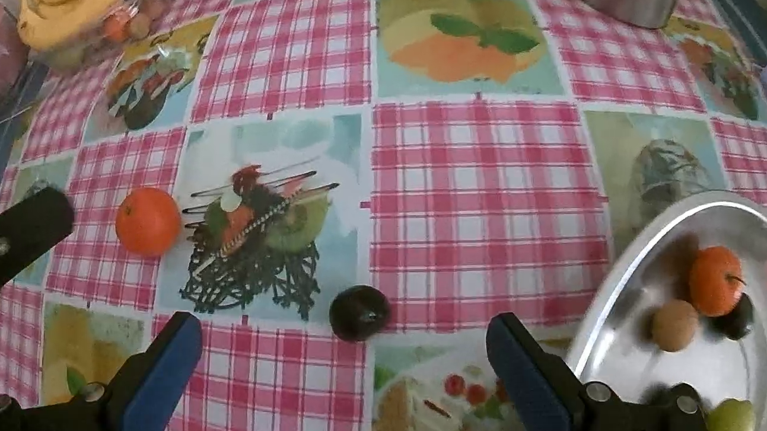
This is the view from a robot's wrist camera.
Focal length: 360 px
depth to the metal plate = 11 centimetres
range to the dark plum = 14 centimetres
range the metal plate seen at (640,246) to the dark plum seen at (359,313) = 12 centimetres
